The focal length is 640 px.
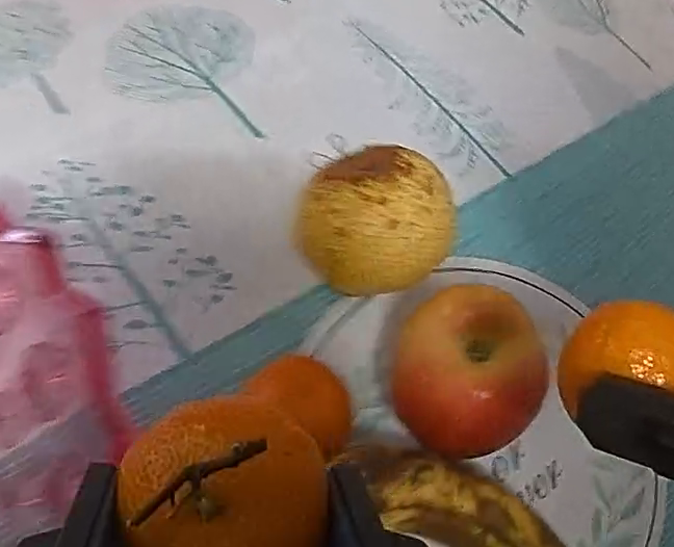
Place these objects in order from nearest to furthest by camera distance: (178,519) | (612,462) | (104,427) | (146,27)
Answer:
(178,519)
(104,427)
(612,462)
(146,27)

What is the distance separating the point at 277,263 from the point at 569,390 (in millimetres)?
177

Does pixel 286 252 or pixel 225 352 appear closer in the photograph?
pixel 225 352

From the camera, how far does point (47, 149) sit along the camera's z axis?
0.315m

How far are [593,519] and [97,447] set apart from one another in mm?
229

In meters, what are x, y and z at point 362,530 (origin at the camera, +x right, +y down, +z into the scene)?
(0.005, 0.040, 0.096)

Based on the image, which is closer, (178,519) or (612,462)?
(178,519)

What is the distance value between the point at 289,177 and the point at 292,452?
0.783ft

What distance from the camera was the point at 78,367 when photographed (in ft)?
0.666

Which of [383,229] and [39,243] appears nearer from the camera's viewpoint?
[39,243]

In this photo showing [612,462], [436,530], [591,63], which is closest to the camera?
[436,530]

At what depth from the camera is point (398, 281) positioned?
279mm

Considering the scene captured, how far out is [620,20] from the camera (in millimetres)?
477

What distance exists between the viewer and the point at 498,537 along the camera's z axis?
0.234m

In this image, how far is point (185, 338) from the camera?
0.919ft

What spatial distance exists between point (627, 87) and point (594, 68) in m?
0.029

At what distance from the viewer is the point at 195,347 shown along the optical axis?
0.279m

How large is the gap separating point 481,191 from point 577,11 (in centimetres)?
23.5

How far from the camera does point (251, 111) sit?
1.147ft

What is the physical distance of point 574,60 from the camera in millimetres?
432

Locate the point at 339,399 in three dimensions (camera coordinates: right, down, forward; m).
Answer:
(0.002, 0.049, 0.248)

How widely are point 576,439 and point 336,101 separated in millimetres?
225

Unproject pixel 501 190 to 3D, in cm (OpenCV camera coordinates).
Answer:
(9.5, -4.7, 35.6)
